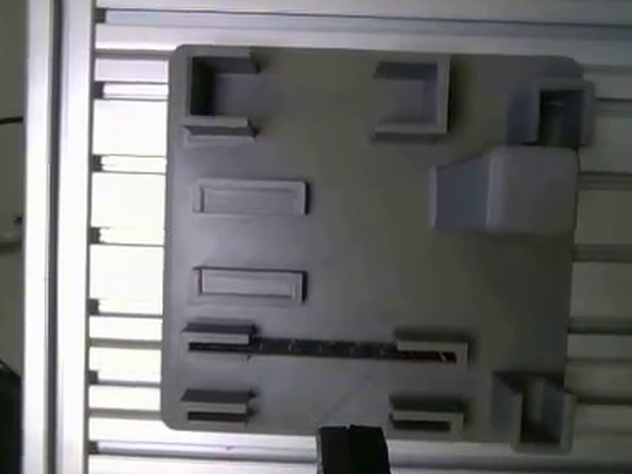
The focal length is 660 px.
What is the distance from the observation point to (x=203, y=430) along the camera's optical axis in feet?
1.135

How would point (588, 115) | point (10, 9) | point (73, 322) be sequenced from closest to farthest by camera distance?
point (588, 115) < point (73, 322) < point (10, 9)

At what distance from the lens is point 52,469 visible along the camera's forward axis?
36.1 cm

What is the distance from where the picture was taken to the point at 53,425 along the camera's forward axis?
361 mm

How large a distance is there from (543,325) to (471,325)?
38 mm

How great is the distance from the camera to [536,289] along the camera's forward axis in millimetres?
352

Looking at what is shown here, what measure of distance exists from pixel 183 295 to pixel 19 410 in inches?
37.46

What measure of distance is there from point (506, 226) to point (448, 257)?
0.138 metres

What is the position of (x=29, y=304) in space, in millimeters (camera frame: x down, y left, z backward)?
(37, 159, -356)

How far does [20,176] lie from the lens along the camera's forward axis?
3.741 feet

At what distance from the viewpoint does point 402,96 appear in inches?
13.57

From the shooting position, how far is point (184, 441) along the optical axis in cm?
35.8

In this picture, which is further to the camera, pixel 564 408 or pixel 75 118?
pixel 75 118

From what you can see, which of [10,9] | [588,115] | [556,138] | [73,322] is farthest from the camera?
[10,9]

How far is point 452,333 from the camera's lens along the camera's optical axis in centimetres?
35.0

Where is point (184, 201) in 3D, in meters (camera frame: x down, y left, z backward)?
(-0.019, 0.069, -0.345)

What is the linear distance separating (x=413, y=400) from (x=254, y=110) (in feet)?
0.575

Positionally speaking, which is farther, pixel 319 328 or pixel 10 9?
pixel 10 9

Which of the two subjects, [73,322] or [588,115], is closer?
[588,115]

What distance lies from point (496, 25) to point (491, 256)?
12.2cm

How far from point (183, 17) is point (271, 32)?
1.89 inches

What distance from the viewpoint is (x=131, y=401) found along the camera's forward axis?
0.358 meters

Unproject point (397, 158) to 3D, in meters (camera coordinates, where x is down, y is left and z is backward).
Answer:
(-0.041, -0.042, -0.346)
